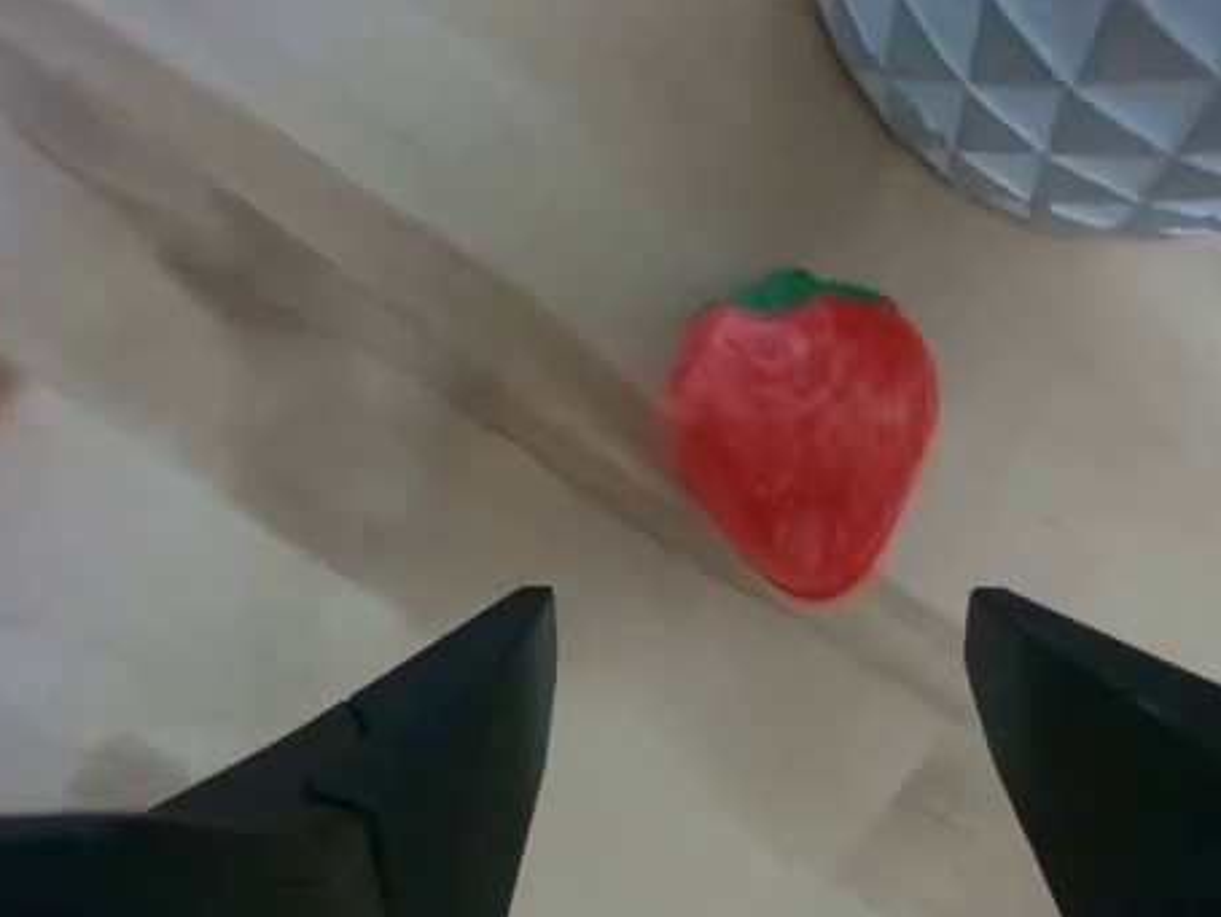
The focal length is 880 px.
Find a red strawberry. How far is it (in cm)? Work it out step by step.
Position in the image: (802, 463)
Edges: (740, 551), (848, 285)
Size in the image = √((848 − 740)² + (551 − 285)²) = 287 px
True size ≈ 4.5 cm
Distance = focal length × true size ÷ size in the image = 880 × 4.5 ÷ 287 = 13.8 cm
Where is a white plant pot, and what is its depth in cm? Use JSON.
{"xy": [1192, 90], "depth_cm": 9.9}
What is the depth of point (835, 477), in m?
0.13
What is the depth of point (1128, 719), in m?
0.08
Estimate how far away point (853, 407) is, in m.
0.13
